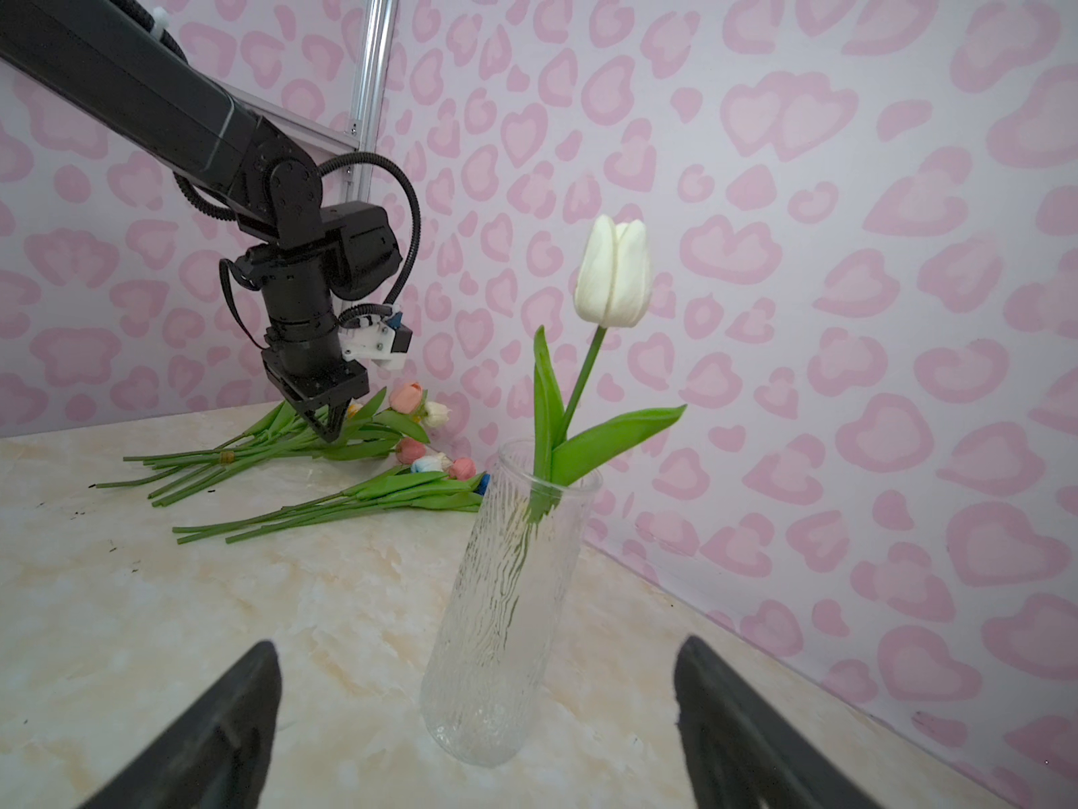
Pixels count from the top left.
The distance between the lens and the pink tulip near (x=409, y=394) is 59 centimetres.
A grasp on the vase requires a jaw opening of about 7 centimetres.
In the real scene, the vase near (x=490, y=655) and the pink tulip near (x=409, y=394) are separated by 35 centimetres, point to point.
From the lens, the vase is about 29 centimetres away.
